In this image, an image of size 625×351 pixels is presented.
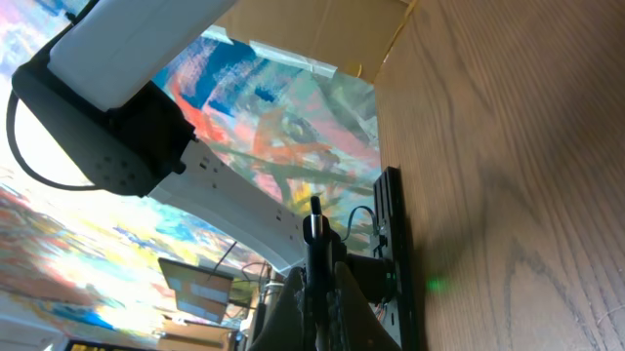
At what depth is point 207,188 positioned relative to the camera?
0.324 metres

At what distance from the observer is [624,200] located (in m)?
0.217

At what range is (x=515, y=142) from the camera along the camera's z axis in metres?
0.322

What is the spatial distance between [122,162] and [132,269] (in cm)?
227.5

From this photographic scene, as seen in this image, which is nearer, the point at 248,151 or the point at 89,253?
the point at 248,151

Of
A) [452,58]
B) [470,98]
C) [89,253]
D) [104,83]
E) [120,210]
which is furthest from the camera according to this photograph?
[89,253]

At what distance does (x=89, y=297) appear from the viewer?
9.132 ft

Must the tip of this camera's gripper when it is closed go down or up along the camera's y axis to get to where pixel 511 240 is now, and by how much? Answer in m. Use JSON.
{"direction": "down", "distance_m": 0.028}

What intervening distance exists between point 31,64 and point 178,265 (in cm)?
144.9

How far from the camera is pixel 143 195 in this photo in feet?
0.973

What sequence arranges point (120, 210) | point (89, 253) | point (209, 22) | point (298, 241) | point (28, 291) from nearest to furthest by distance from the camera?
1. point (209, 22)
2. point (298, 241)
3. point (120, 210)
4. point (89, 253)
5. point (28, 291)

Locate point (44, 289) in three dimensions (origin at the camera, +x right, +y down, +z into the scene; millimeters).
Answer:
(-2272, 989, 2690)

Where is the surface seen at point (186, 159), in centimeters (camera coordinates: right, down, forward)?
(-12.2, -1.4, 31.2)

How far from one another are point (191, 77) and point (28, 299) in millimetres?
3489

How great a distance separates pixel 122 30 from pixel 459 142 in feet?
1.261

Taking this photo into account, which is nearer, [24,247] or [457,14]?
[457,14]

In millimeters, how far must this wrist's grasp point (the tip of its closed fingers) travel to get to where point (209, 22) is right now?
191

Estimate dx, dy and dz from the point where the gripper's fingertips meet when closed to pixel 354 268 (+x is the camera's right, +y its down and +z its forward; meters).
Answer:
(0.063, 0.096, 0.342)

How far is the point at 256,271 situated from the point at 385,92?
1.466 metres

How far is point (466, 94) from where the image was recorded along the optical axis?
0.422 meters

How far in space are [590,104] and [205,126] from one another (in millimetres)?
980

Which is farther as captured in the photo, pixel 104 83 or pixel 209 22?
pixel 104 83

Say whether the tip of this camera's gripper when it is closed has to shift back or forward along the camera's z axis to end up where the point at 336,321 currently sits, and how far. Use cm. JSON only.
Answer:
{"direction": "back", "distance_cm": 2.9}

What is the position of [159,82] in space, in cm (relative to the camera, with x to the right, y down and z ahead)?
(-43.7, -26.7, 92.0)

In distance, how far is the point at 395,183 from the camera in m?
0.546

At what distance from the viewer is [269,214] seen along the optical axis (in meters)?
0.365

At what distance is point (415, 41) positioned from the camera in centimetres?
63.5
